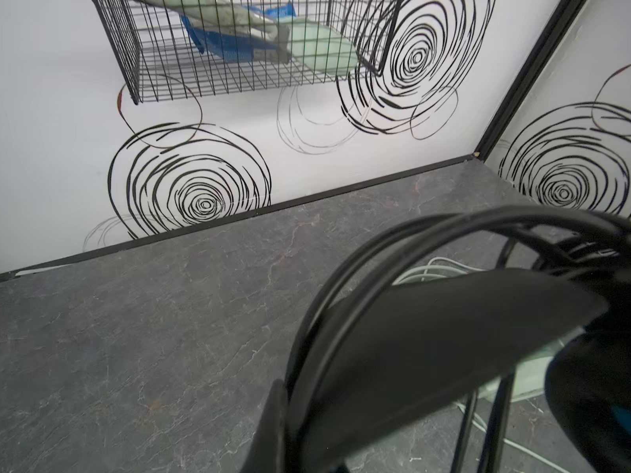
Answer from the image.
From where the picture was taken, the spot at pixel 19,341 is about 37.6 cm away.
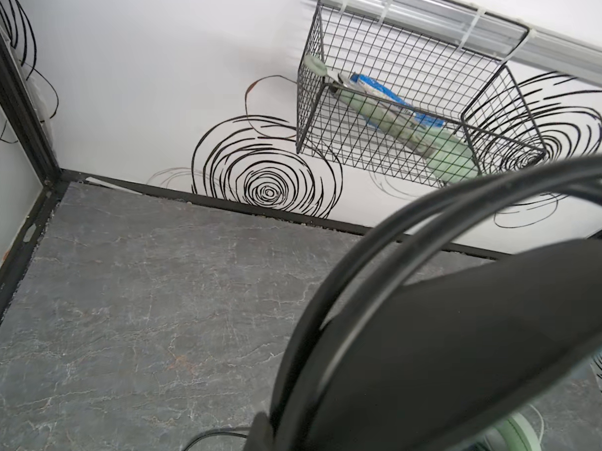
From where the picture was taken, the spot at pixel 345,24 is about 42.9 cm away.
